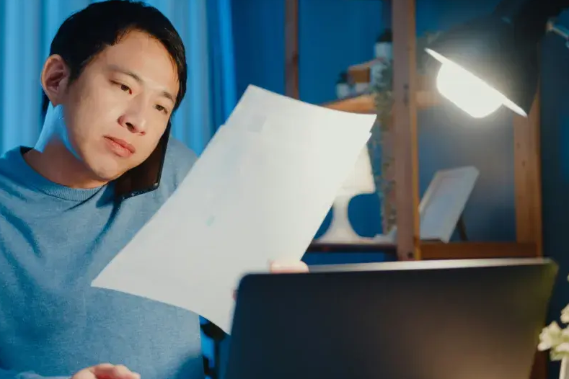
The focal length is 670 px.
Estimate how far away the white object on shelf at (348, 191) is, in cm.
212.5
